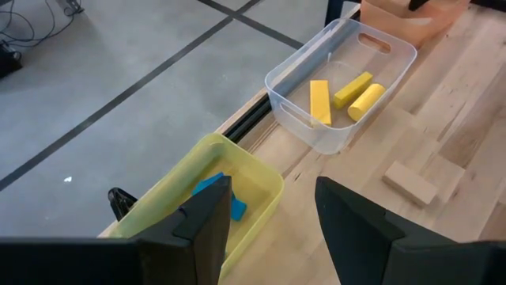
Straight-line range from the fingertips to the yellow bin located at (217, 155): 27.4 centimetres.
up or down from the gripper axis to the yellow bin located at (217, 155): Down.
